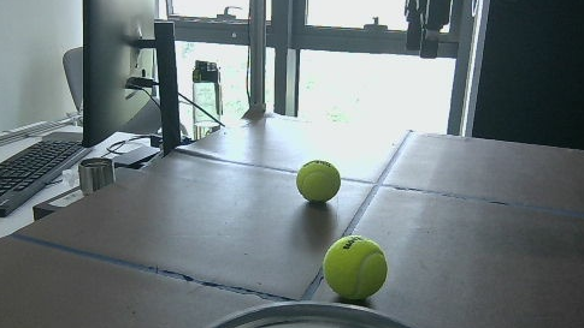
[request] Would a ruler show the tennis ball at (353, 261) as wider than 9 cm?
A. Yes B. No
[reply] B. No
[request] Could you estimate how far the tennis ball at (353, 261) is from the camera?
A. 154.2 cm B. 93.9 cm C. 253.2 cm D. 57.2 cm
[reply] D. 57.2 cm
